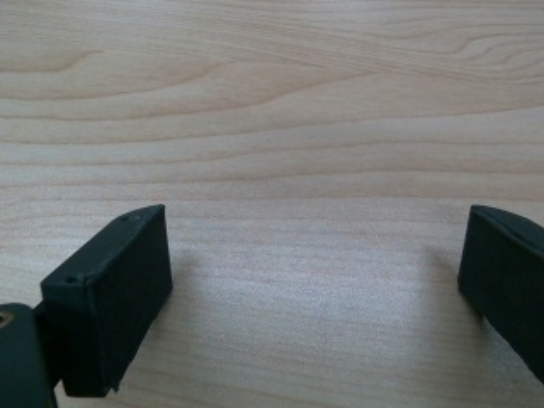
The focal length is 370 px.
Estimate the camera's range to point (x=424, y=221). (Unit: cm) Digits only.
11.0

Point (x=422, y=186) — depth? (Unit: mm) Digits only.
116

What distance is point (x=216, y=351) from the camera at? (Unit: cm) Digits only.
9.5

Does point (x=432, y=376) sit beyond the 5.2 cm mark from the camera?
yes

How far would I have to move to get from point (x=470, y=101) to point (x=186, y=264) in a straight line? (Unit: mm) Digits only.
114

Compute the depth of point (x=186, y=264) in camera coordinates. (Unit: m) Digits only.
0.106

